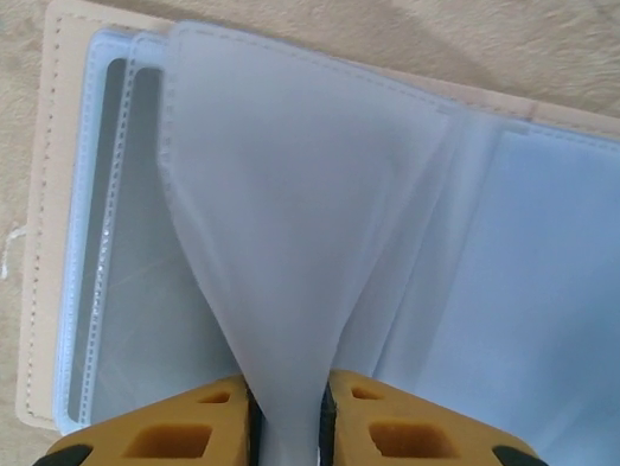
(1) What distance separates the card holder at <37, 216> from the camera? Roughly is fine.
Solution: 11cm
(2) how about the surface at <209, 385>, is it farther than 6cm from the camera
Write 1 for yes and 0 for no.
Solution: 1
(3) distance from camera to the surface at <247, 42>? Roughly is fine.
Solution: 10cm
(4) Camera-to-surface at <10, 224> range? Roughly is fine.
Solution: 11cm
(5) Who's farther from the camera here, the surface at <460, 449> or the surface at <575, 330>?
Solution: the surface at <575, 330>
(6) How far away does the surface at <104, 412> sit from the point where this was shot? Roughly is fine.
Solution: 12cm
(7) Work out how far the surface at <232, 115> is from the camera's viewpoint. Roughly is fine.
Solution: 10cm
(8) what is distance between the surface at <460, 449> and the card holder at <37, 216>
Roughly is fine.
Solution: 11cm
